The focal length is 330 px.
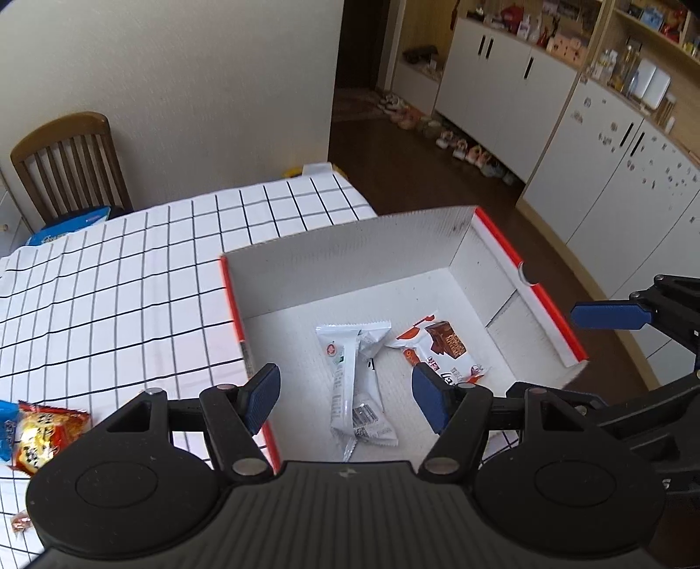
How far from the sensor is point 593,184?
1.24 metres

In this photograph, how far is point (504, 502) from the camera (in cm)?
4.5

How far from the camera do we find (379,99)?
8.060ft

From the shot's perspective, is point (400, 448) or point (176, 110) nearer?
point (400, 448)

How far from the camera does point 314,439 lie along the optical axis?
0.910 feet

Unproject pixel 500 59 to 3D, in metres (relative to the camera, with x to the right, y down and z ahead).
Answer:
(0.922, -1.389, 1.428)

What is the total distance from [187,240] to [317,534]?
0.43 m

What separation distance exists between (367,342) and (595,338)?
63.38 inches

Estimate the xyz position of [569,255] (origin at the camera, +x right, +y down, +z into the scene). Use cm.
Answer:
(124.9, -20.1, 151.2)

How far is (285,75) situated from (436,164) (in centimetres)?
134.6

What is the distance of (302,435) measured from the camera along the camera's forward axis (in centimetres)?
27.9

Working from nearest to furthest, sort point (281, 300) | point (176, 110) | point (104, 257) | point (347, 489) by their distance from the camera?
point (347, 489) → point (281, 300) → point (104, 257) → point (176, 110)

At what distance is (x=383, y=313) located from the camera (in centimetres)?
36.8

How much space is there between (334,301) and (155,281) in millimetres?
226

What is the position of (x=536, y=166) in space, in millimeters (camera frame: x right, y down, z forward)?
(1087, -712, 1543)

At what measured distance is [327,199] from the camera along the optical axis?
0.47 m

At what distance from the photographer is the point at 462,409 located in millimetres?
84

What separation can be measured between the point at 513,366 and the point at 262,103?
1.08m

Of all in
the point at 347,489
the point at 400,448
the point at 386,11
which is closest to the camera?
the point at 347,489

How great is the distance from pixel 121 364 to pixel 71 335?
98 millimetres

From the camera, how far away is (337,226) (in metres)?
0.29

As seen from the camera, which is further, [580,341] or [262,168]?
[580,341]
